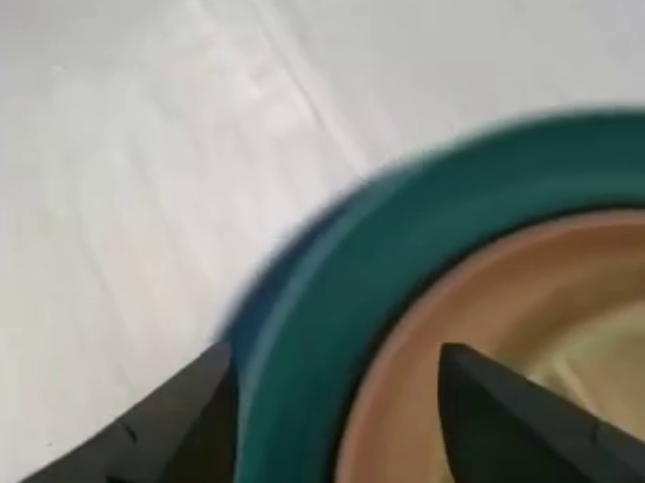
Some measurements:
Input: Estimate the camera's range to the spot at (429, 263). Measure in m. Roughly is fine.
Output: About 0.18 m from the camera.
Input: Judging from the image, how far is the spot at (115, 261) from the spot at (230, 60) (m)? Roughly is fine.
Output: Best guess: 0.10 m.
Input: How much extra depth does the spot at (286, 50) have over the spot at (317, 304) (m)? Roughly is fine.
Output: 0.09 m, approximately.
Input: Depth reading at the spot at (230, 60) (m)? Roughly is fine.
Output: It's about 0.25 m away.
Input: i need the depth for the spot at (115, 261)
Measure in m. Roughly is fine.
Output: Estimated at 0.22 m.
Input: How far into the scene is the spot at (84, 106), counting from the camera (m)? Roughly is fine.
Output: Roughly 0.25 m.
